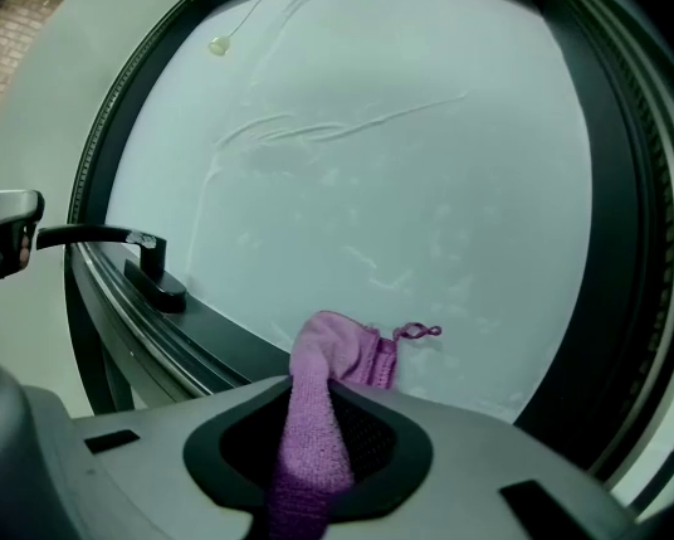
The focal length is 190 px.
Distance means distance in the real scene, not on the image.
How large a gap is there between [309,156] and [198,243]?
149 millimetres

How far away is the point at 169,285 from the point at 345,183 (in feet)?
0.601

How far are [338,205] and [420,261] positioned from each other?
7.5 cm

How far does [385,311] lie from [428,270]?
4.4cm

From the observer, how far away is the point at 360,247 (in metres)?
0.144

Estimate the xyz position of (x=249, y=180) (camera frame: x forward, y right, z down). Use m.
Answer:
(0.164, -0.082, -0.088)

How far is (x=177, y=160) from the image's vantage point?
19.0 cm

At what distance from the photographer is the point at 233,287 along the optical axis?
0.555ft

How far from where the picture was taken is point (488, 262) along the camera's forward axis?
0.123m

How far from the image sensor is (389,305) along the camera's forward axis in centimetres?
14.0

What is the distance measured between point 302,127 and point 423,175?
11.4 cm

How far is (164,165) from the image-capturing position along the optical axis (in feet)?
0.648

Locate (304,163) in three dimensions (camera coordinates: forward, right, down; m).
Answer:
(0.153, -0.026, -0.093)

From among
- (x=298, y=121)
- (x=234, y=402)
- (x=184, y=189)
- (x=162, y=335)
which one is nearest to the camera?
(x=234, y=402)

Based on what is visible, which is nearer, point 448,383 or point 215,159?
point 448,383

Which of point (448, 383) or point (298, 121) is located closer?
point (448, 383)

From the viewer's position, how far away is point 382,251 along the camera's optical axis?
14.1 centimetres

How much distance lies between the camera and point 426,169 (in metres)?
0.133

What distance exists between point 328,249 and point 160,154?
12.57 inches

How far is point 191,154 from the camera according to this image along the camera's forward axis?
0.602 feet

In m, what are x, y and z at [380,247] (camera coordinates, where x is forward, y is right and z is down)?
(0.141, 0.032, -0.017)

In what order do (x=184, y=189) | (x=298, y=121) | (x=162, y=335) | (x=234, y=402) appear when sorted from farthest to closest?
(x=184, y=189) > (x=298, y=121) > (x=162, y=335) > (x=234, y=402)

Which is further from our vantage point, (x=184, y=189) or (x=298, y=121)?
(x=184, y=189)
